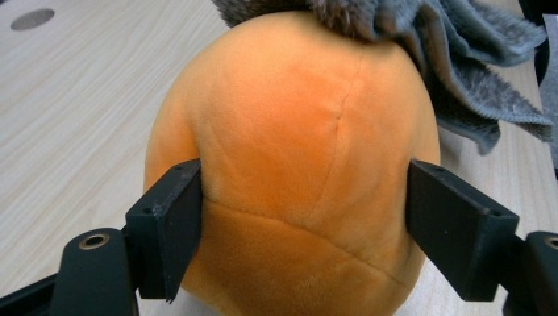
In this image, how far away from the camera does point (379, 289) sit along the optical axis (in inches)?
3.33

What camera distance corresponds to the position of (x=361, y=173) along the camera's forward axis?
7.9 cm

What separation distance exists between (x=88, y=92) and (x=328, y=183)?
0.841ft

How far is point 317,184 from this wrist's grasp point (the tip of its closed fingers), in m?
0.036

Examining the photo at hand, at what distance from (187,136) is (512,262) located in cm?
8.9

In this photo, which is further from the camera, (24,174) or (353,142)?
(24,174)

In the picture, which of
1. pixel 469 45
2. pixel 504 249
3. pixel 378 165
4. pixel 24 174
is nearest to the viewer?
pixel 504 249

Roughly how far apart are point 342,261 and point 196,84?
0.069 metres

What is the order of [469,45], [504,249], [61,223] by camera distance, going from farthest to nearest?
[61,223] > [469,45] > [504,249]

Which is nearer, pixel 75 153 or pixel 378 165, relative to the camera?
pixel 378 165

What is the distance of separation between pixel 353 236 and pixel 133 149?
0.179 meters

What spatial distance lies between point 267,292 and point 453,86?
0.373 ft

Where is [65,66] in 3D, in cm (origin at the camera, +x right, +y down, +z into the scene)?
(-20.8, -8.9, 27.6)

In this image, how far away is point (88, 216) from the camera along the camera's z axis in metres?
0.177

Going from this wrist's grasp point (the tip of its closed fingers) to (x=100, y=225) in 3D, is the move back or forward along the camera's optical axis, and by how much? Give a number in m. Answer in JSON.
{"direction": "forward", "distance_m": 0.059}

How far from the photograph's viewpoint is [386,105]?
0.274 ft

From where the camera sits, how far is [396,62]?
89 millimetres

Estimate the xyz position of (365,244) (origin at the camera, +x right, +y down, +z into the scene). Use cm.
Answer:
(2.5, 2.5, 8.2)

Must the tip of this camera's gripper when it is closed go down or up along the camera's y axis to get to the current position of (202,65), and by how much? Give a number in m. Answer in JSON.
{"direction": "up", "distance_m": 0.037}

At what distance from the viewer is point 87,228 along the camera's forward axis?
17.2 centimetres

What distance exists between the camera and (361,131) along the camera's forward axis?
79 mm

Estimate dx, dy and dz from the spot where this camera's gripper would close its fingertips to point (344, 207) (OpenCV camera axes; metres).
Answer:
(0.008, 0.006, -0.035)

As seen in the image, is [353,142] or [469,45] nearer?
[353,142]

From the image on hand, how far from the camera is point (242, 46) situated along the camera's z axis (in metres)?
0.087

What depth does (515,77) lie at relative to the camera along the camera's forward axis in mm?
212

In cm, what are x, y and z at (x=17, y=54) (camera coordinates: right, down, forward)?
(-27.4, -10.8, 29.7)

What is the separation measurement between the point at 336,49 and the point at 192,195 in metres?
0.059
